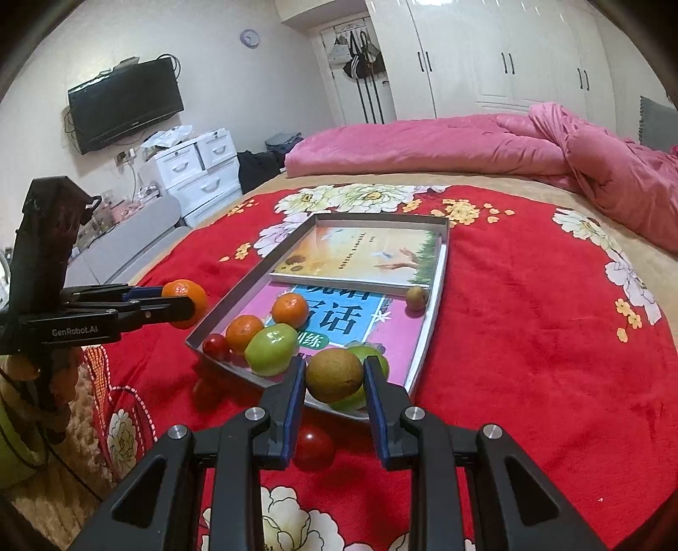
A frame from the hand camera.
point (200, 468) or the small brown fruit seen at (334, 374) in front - Point (200, 468)
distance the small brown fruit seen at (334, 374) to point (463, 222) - 14 inches
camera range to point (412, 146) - 25 inches
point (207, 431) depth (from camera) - 3 inches
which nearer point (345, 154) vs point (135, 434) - Point (135, 434)
